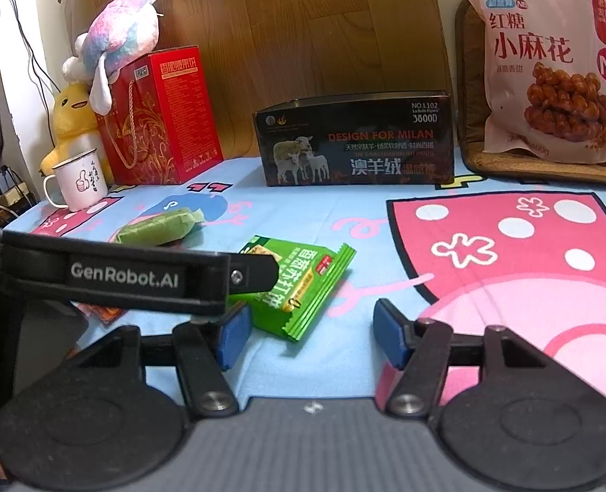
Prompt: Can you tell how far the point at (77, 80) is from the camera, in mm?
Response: The depth is 422 millimetres.

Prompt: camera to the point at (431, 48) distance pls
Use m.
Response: About 0.343 metres.

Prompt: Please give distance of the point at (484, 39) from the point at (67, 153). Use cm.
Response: They're about 68.7 centimetres apart.

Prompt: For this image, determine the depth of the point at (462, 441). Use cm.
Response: Depth: 4.4 centimetres.

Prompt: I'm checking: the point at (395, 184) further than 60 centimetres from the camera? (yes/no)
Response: No.

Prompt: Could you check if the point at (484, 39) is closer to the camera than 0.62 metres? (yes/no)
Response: Yes.

